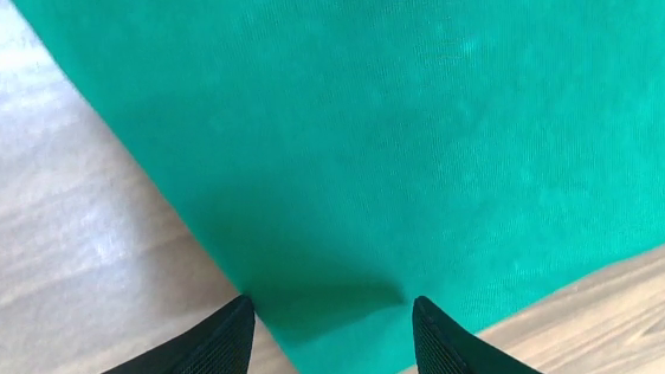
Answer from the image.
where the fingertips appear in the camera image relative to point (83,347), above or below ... Above.
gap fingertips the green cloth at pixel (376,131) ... 5.6 centimeters.
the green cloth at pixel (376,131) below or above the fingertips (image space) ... Above.
